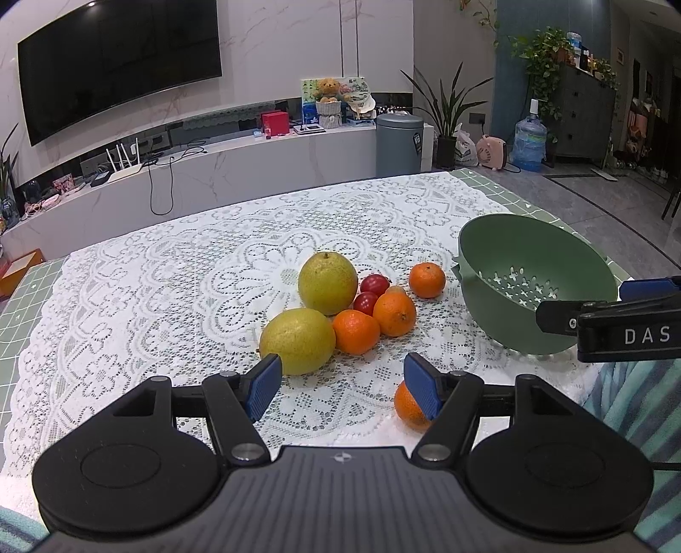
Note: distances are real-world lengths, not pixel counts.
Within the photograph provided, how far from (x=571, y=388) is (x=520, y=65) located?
273.5cm

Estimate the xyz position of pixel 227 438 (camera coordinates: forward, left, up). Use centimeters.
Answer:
(6.4, 2.7, -3.6)

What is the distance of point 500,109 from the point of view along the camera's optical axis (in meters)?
2.043

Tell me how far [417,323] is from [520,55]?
2623 mm

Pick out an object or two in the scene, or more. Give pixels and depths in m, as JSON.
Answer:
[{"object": "white media shelf", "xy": [256, 162], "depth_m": 1.497}, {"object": "grey bin", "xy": [398, 143], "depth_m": 1.479}, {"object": "green colander", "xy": [532, 277], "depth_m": 0.378}]

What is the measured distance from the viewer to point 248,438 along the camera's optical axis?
0.065 meters

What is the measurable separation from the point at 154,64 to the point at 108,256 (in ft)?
4.394

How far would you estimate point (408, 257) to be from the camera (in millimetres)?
432

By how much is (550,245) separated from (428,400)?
1.165 ft

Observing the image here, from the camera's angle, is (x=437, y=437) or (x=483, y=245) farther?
(x=483, y=245)

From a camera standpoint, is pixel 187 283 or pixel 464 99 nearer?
pixel 187 283

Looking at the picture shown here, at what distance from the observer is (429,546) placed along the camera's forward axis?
0.035 m

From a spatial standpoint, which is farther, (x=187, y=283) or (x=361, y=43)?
(x=361, y=43)

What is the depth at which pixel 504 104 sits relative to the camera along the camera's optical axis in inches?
79.45

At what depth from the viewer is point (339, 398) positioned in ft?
0.880

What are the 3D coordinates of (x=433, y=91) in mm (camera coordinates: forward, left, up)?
(1797, -614, 1297)

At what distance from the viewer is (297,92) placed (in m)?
1.576

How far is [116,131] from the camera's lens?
4.203 feet
